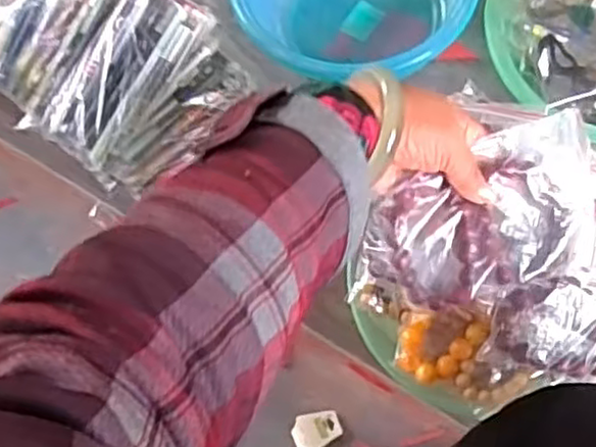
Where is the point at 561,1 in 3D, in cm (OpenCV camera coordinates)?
(24.1, -20.0, 65.1)

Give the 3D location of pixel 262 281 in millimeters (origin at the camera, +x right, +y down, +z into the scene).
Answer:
(-14, 27, 327)

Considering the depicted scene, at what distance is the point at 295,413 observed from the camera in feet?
2.619

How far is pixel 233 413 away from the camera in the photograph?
1.015 feet

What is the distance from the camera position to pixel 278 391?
0.811 meters

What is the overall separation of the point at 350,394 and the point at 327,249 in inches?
17.79

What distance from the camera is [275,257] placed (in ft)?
1.100

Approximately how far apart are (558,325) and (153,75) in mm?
389

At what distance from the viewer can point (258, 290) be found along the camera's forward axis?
0.324m

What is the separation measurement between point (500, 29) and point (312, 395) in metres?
0.430

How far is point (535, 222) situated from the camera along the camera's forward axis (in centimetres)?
48.5

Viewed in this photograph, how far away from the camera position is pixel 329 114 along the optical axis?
398mm

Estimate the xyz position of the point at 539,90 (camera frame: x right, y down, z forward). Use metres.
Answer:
(0.212, -0.115, 0.618)

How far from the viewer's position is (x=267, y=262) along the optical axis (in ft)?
1.087

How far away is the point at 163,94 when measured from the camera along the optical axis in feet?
2.173
